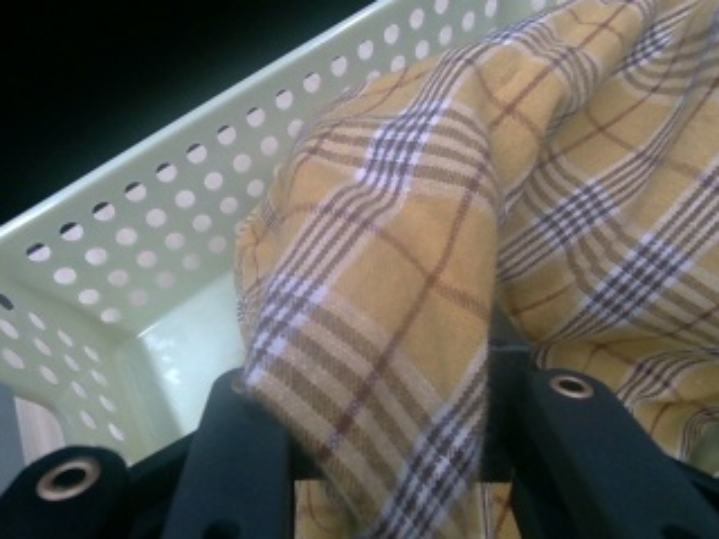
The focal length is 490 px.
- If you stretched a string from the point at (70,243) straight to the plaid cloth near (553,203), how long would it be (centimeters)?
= 18.5
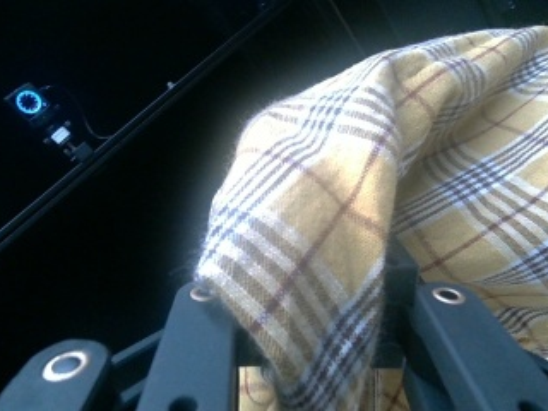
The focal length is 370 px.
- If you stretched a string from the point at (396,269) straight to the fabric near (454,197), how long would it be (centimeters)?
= 3.5
